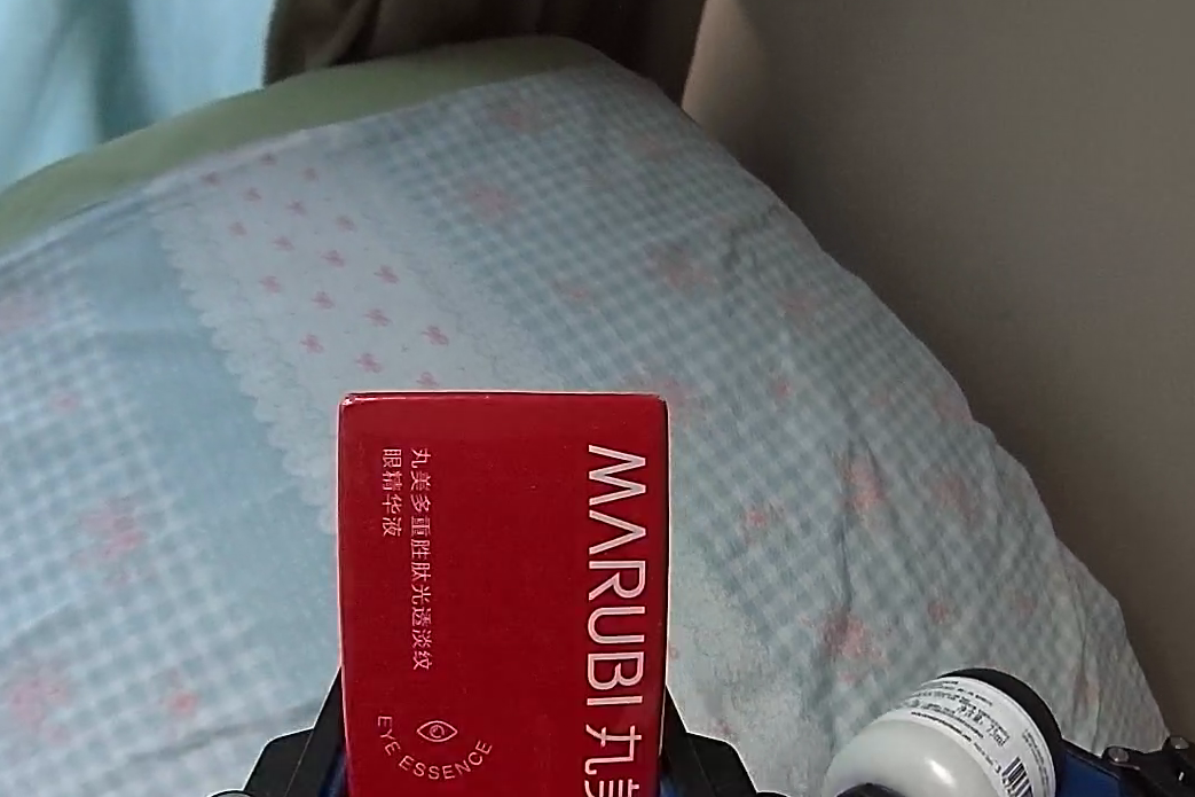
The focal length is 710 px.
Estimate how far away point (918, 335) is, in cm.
69.6
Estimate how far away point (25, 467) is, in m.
0.37
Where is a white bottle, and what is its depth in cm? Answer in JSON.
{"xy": [969, 749], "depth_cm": 12.9}
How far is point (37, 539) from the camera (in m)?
0.35
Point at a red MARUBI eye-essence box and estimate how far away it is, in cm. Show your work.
Position in the image: (498, 526)
Opposite edges: (346, 728), (659, 728)
Size in pixels = 659 - 346 = 313 px
Physical size: about 4.1 cm
Depth = focal length * physical size / size in pixels = 710 * 4.1 / 313 = 9.3 cm
